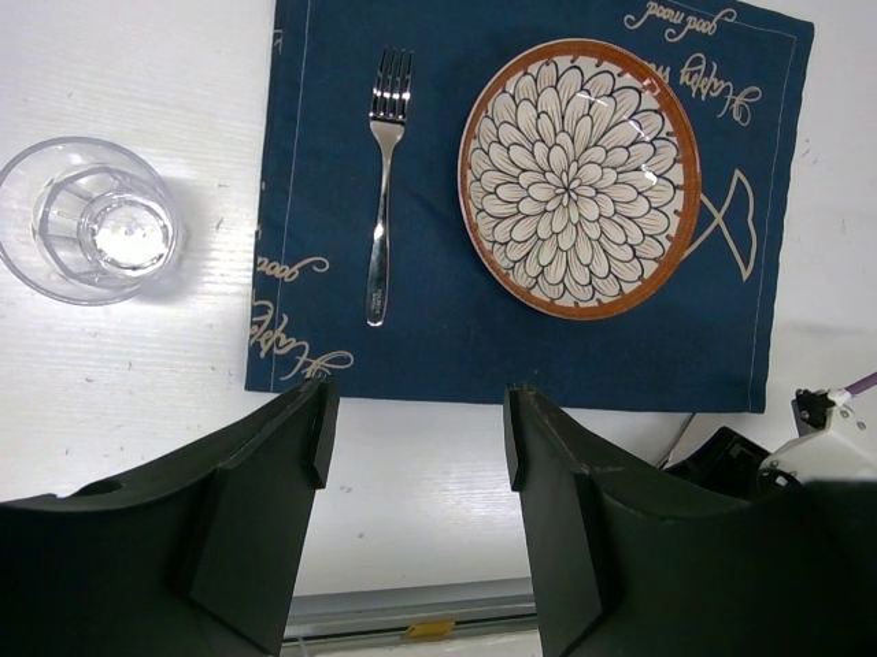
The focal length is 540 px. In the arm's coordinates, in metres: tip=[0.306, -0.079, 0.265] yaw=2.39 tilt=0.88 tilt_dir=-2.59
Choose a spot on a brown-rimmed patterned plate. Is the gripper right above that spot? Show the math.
Brown-rimmed patterned plate: pixel (580, 178)
Going straight down, the gripper lands at: (324, 338)
Gap right in the picture ≈ 0.200 m
Gap up in the picture ≈ 0.128 m
Picture right, in the arm's axes = (cos(yaw), sin(yaw)) = (cos(2.39), sin(2.39)) = (-0.731, 0.683)
Picture up, in the arm's axes = (-sin(yaw), cos(yaw)) = (-0.683, -0.731)
Move = gap right × picture right + gap up × picture up = 0.200 × (-0.731, 0.683) + 0.128 × (-0.683, -0.731) = (-0.234, 0.043) m
Goal = tip + move = (0.306, -0.079) + (-0.234, 0.043) = (0.072, -0.036) m
Length of the move = √((-0.234)² + 0.043²) = 0.238 m
Lined up (within 0.02 m)? 0.238 ≥ 0.02, so no
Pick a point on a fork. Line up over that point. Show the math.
Fork: pixel (391, 95)
Going straight down, the gripper lands at: (324, 338)
Gap right in the picture ≈ 0.046 m
Gap up in the picture ≈ 0.176 m
Picture right, in the arm's axes = (cos(yaw), sin(yaw)) = (cos(2.39), sin(2.39)) = (-0.731, 0.683)
Picture up, in the arm's axes = (-sin(yaw), cos(yaw)) = (-0.683, -0.731)
Move = gap right × picture right + gap up × picture up = 0.046 × (-0.731, 0.683) + 0.176 × (-0.683, -0.731) = (-0.154, -0.097) m
Goal = tip + move = (0.306, -0.079) + (-0.154, -0.097) = (0.152, -0.176) m
Length of the move = √((-0.154)² + (-0.097)²) = 0.182 m
Lined up before the move (within 0.02 m)? 0.182 ≥ 0.02, so no
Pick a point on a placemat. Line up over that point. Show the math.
Placemat: pixel (458, 338)
Going straight down, the gripper lands at: (324, 338)
Gap right in the picture ≈ 0.103 m
Gap up in the picture ≈ -0.001 m
Picture right, in the arm's axes = (cos(yaw), sin(yaw)) = (cos(2.39), sin(2.39)) = (-0.731, 0.683)
Picture up, in the arm's axes = (-sin(yaw), cos(yaw)) = (-0.683, -0.731)
Move = gap right × picture right + gap up × picture up = 0.103 × (-0.731, 0.683) + (-0.001) × (-0.683, -0.731) = (-0.075, 0.071) m
Goal = tip + move = (0.306, -0.079) + (-0.075, 0.071) = (0.231, -0.008) m
Length of the move = √((-0.075)² + 0.071²) = 0.103 m
Lined up before the move (within 0.02 m)? 0.103 ≥ 0.02, so no
